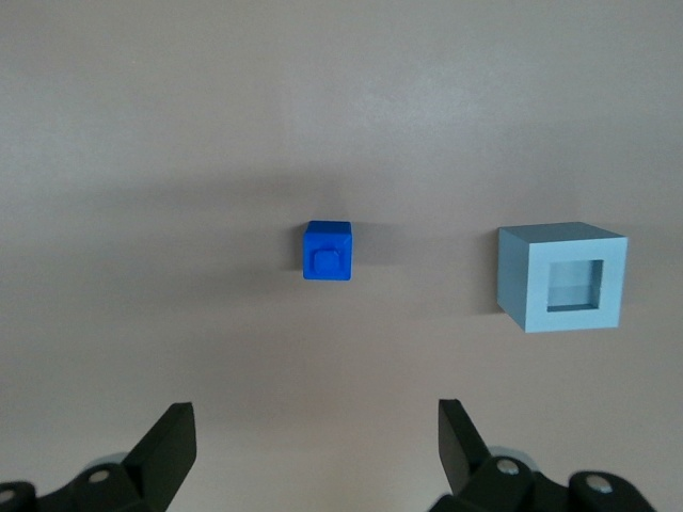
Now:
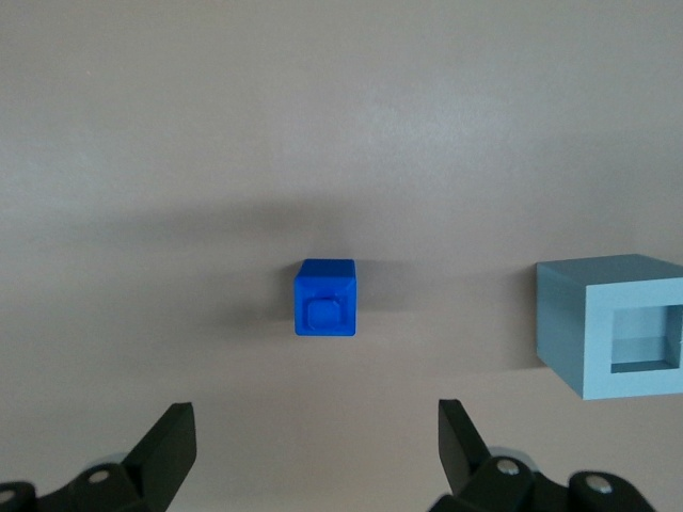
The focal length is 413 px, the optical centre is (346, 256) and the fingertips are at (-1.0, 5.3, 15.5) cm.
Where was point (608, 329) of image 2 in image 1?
[545, 278]
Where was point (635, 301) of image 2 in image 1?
[567, 256]
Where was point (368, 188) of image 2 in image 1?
[363, 163]
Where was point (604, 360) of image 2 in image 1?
[542, 302]
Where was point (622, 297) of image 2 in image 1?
[557, 253]
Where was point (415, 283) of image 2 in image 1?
[400, 242]
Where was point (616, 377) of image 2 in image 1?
[550, 315]
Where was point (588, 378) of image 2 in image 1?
[529, 315]
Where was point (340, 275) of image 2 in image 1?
[340, 232]
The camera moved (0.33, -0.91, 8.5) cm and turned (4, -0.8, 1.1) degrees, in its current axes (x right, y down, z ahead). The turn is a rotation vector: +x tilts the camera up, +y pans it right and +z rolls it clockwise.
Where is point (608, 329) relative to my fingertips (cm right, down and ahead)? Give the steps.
Same point in image 1: (545, 278)
Lens distortion: small
With the camera's turn undone = (545, 278) rotated by (-4, 0.8, -1.1) degrees = (554, 303)
Parallax in x = 554 - 608 = -54 px
Pixels from centre = 554 - 346 = 208 px
Depth = (focal length * move right - pixels from centre * move ahead) / parallax = (413 * 0.33 - 208 * 8.5) / (-54) = (136.29 - 1768) / (-54) = -1631.71 / (-54) = 30.2 cm
Right of the camera ≈ 19.5 cm
Down from the camera ≈ 5.4 cm
Offset = (right, down, depth) - fingertips = (19.5, 5.4, 30.2) - (-1.0, 5.3, 15.5) = (20.5, 0.1, 14.7) cm
Is that point where the fingertips would close? no
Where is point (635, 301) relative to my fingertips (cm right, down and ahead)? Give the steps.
Same point in image 1: (567, 256)
Lens distortion: small
With the camera's turn undone = (567, 256) rotated by (-4, 0.8, -1.1) degrees = (575, 281)
Parallax in x = 575 - 635 = -60 px
Pixels from centre = 575 - 346 = 229 px
Depth = (focal length * move right - pixels from centre * move ahead) / parallax = (413 * 0.33 - 229 * 8.5) / (-60) = (136.29 - 1946.5) / (-60) = -1810.21 / (-60) = 30.2 cm
Right of the camera ≈ 21.5 cm
Down from the camera ≈ 3.3 cm
Offset = (right, down, depth) - fingertips = (21.5, 3.3, 30.2) - (-1.0, 5.3, 15.5) = (22.5, -2.0, 14.7) cm
Is that point where the fingertips would close? no
